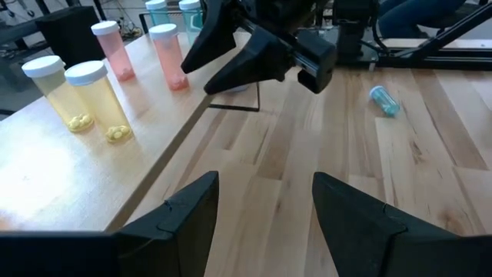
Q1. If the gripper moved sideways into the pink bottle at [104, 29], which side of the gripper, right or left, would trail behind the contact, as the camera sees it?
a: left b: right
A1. b

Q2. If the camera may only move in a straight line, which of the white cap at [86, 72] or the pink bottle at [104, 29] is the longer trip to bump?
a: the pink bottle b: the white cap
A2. a

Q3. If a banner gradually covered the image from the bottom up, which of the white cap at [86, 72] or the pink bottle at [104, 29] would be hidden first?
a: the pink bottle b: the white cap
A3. b

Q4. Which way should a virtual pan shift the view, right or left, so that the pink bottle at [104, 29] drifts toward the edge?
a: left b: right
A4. b

